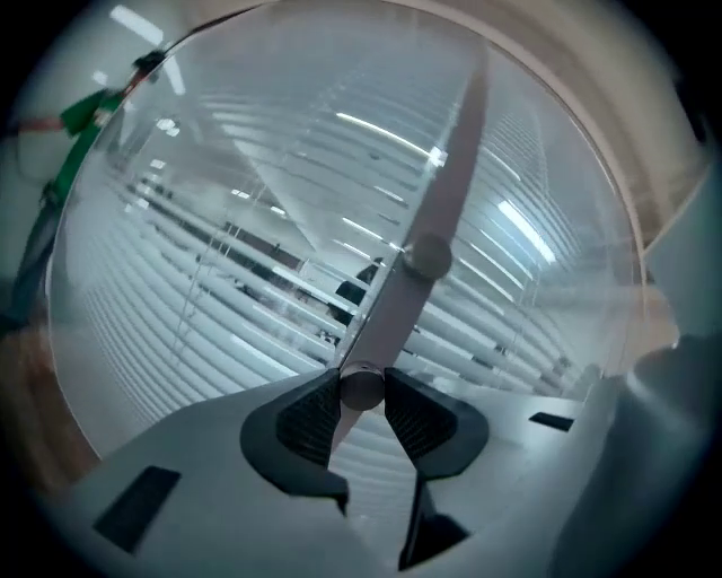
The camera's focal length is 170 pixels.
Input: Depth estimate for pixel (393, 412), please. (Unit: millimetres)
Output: 88 millimetres
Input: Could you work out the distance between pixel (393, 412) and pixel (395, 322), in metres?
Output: 0.070 metres
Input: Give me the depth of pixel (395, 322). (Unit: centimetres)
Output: 14.0 centimetres
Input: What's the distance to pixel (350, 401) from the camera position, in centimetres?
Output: 9.4 centimetres
